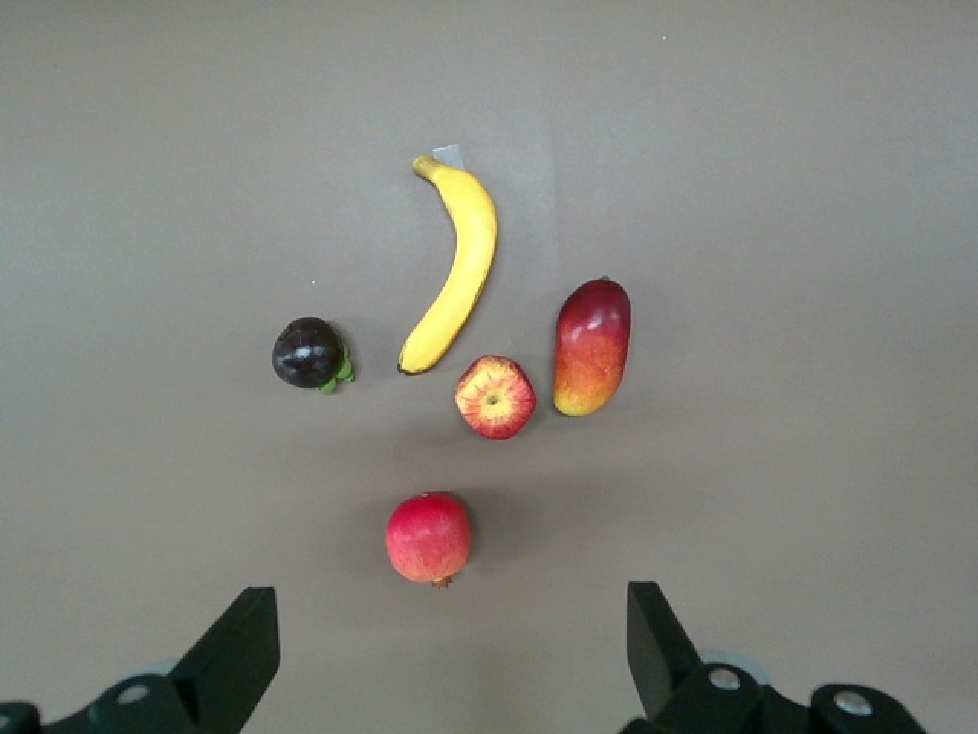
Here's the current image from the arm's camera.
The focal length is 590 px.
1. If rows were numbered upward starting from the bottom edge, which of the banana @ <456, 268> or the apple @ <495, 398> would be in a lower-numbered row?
the apple
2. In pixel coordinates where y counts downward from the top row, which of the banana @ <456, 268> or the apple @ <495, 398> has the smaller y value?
the banana
